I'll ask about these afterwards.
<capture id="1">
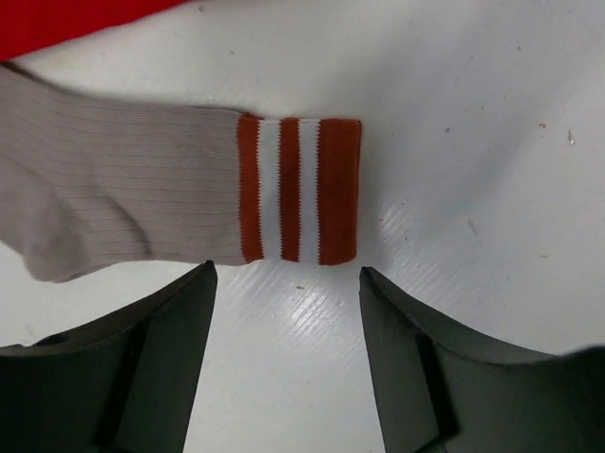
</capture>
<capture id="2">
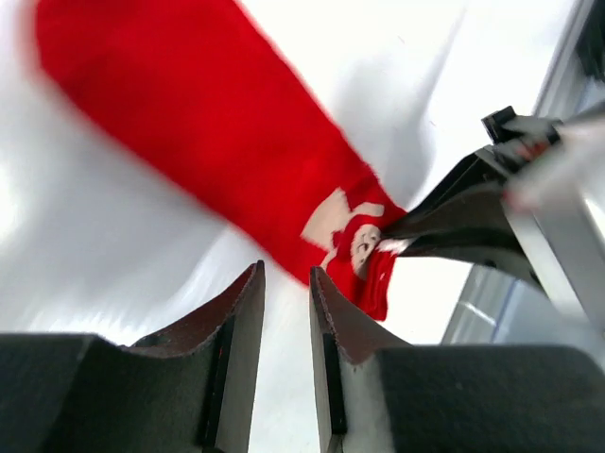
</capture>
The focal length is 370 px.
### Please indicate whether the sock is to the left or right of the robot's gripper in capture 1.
left

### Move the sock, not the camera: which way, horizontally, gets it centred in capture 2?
right

